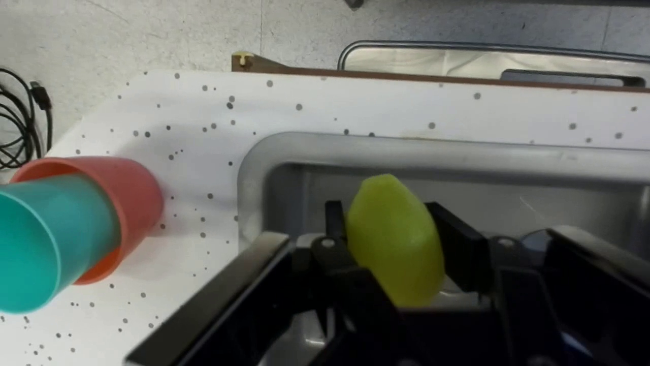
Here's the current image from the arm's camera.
Q: What's the range from the camera to the coral-red cup at (134, 191) in centimetres? Roughly is fine. Say it as you would aloud.
A: seventeen centimetres
Q: What's the distance between the smooth teal cup at (86, 213) and the coral-red cup at (134, 191) in centimetres? Roughly is fine. Say it as you would aloud.
A: three centimetres
Q: the camera and the point at (116, 310) less than 9.4 centimetres apart? True or false?
A: false
Q: Distance from camera: which is greater, the smooth teal cup at (86, 213) or the point at (332, 43)?
A: the point at (332, 43)
